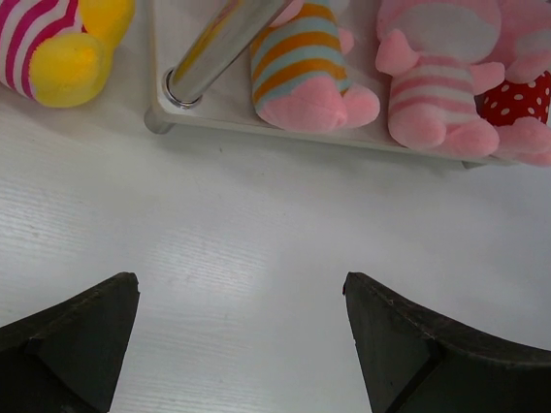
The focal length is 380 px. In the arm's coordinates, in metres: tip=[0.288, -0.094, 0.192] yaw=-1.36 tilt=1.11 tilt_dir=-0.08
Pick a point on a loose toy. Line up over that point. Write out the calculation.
Loose toy: at (31, 49)
Where the gripper would land: (135, 287)
Offset right in the picture ≈ -0.083 m
Offset up in the picture ≈ 0.138 m
Picture right, in the arm's axes = (cos(yaw), sin(yaw)) = (cos(-1.36), sin(-1.36)) = (0.209, -0.978)
Picture up, in the arm's axes = (-sin(yaw), cos(yaw)) = (0.978, 0.209)
Move = offset right × picture right + offset up × picture up = -0.083 × (0.209, -0.978) + 0.138 × (0.978, 0.209) = (0.118, 0.110) m
Target = tip + move = (0.288, -0.094) + (0.118, 0.110) = (0.406, 0.016) m
Length of the move = √(0.118² + 0.110²) = 0.161 m
Already lined up (within 0.02 m)? 0.161 ≥ 0.02, so no
